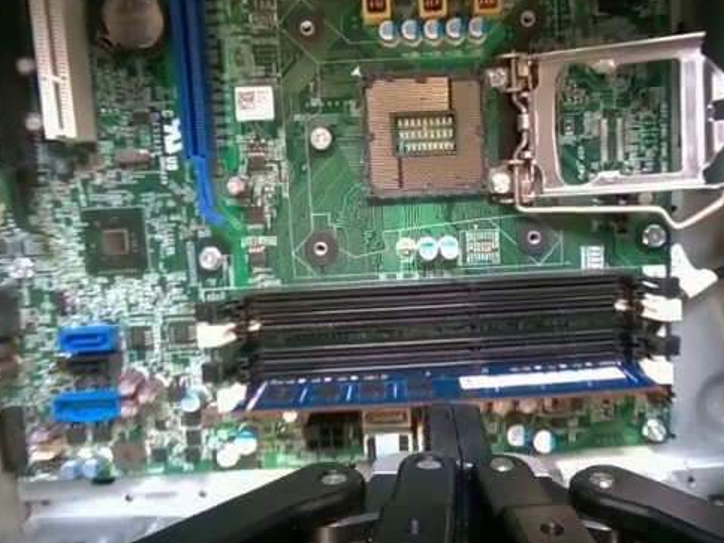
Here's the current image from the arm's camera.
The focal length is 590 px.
From where this photo was taken, how far away is the ram seen at (x=439, y=386)? Answer in a sentence.
Answer: Its depth is about 19.4 cm.
Is it more than 14 cm from the camera to the open processor socket seen at (x=424, y=133)? (Y/N)
Answer: Y.
Could you work out the distance between the open processor socket seen at (x=424, y=133) and the ram seen at (x=439, y=386)? Answer in a sentence.
Answer: My estimate is 8.6 cm.
How far does point (x=391, y=428) lie from the point of view of this shot? Tell me briefly.
Answer: Roughly 20.2 cm.
Find the real distance, not the image one, between point (x=129, y=166) and point (x=136, y=256). Tell me briefly.
Answer: 3.1 cm or so.
how far away is point (x=136, y=256) from the camera in this shot
Tell me briefly.
Answer: Close to 21.4 cm.
